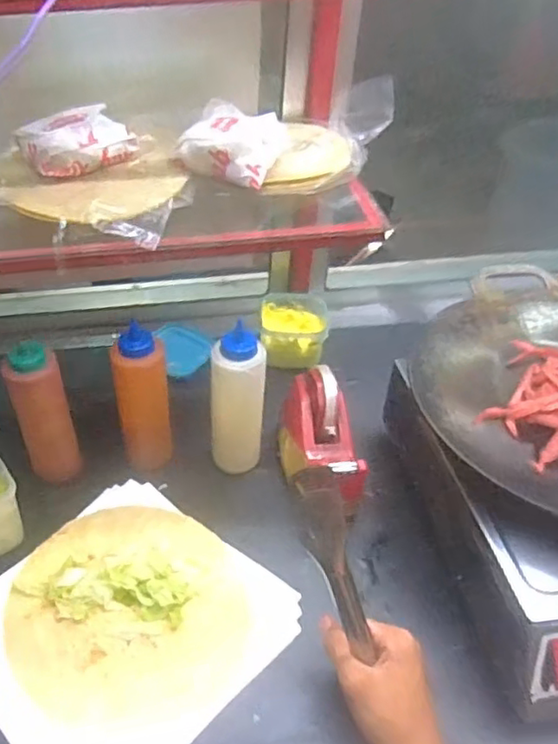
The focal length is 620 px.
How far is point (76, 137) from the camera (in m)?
0.660
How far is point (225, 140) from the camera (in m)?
0.673
